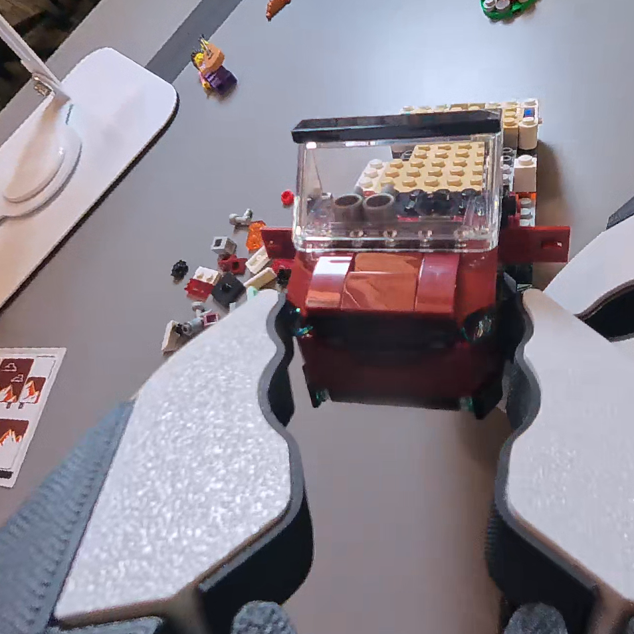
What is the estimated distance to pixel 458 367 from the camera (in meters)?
0.116

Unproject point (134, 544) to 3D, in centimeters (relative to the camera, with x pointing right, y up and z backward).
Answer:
(-2.2, -2.9, -7.1)

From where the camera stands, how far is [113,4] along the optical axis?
1.776 ft

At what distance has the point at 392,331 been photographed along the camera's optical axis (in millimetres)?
116

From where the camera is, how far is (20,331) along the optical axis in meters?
0.392

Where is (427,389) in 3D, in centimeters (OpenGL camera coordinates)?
(2.7, -1.7, -12.3)

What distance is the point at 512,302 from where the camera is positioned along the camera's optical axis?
0.387 feet

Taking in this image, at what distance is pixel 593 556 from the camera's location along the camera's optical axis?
0.061 m

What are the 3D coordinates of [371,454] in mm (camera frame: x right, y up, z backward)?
(25, -59, -225)

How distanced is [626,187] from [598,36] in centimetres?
9.4

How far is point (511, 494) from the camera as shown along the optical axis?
7.0cm

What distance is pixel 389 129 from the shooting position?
0.121 meters

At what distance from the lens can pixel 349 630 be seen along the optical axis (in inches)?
7.88
